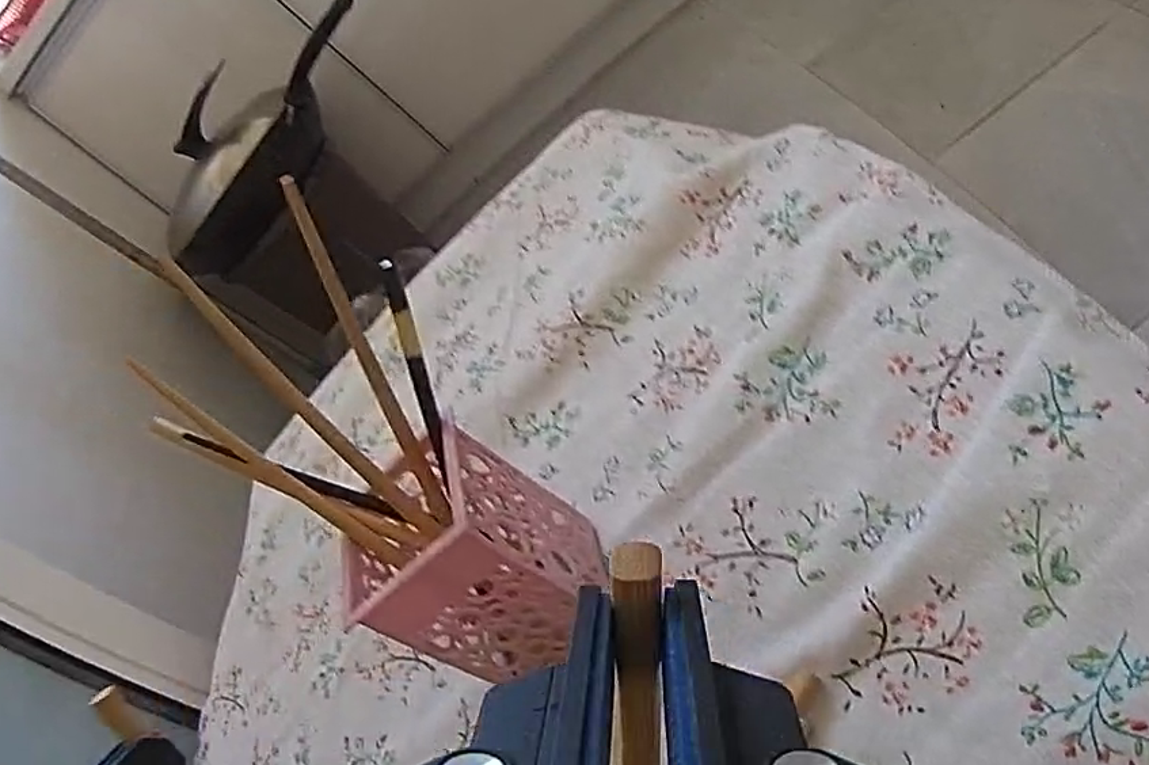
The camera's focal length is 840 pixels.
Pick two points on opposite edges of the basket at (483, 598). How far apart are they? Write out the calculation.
True size ≈ 9.4 cm
Edge pixels: (418, 651), (536, 482)
Size in the image = sqrt((536 - 418)^2 + (651 - 482)^2) = 206 px
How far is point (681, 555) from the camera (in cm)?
36.9
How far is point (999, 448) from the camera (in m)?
0.30
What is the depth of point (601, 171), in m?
0.58
